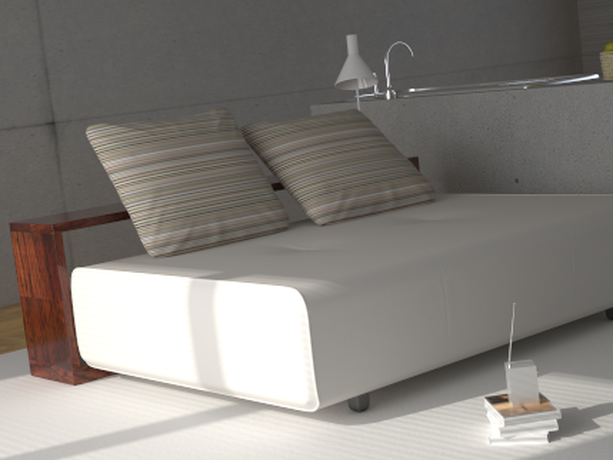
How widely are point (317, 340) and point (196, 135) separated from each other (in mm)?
1759

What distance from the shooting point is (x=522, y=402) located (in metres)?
4.10

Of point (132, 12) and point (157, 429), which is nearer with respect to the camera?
point (157, 429)

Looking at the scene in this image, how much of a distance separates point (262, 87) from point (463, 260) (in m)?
4.63

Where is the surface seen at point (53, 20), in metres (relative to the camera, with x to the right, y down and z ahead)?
(-1.62, -1.34, 8.12)

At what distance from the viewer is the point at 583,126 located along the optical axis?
6672mm

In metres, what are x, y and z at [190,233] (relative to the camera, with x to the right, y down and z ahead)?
(-0.50, 0.02, 5.52)

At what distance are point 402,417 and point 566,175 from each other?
2746mm

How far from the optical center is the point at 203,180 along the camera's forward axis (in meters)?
5.66

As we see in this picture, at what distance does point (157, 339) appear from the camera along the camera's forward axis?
5025 mm

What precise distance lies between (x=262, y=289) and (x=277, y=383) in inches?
13.3

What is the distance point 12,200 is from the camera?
7968 mm

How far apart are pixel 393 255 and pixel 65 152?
3.91 m

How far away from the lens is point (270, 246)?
5.49 meters

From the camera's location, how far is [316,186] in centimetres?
598

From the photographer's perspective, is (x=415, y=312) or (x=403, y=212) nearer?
(x=415, y=312)

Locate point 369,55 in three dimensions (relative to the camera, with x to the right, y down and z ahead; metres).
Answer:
(0.50, -1.37, 9.88)

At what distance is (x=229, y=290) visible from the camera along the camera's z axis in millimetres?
4623

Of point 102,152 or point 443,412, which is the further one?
point 102,152

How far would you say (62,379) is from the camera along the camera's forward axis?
5.64 m

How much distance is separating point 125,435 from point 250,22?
16.4ft

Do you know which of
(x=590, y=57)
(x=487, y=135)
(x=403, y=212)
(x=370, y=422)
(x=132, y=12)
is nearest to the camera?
(x=370, y=422)

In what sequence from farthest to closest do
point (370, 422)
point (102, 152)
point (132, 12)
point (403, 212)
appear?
point (132, 12)
point (403, 212)
point (102, 152)
point (370, 422)
